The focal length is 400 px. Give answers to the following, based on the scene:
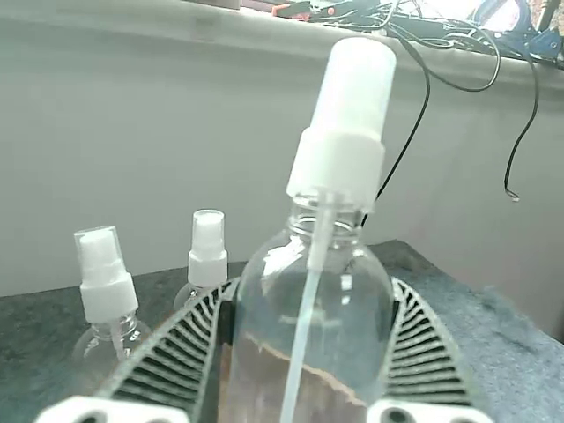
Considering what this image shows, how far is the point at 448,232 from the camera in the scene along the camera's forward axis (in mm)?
617

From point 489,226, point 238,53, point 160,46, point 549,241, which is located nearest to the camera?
point 160,46

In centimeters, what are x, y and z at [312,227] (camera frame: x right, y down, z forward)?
(0.5, 0.4, 10.6)

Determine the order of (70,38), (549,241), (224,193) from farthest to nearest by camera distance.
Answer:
(549,241), (224,193), (70,38)

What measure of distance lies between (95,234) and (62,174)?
221 mm

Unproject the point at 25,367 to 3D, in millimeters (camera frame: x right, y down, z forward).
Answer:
(-199, 117, 297)

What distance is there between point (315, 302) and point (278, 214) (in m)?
0.380

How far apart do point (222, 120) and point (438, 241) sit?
1.271 ft

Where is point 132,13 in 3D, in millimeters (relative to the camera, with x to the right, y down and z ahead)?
(-134, -167, 335)

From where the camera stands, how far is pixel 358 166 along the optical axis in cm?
10.1

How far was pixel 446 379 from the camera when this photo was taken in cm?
8.5

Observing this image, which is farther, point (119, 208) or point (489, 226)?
point (489, 226)

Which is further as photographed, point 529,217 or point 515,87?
point 529,217

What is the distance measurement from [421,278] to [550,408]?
0.204 m

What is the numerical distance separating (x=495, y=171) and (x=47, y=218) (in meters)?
0.597

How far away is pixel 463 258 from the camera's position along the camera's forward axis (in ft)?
2.146

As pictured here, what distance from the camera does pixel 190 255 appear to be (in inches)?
9.10

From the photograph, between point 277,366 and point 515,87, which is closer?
point 277,366

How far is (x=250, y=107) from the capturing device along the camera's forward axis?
1.376ft

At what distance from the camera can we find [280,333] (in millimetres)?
104

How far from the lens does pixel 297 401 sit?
104 mm

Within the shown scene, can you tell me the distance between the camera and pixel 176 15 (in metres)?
0.350
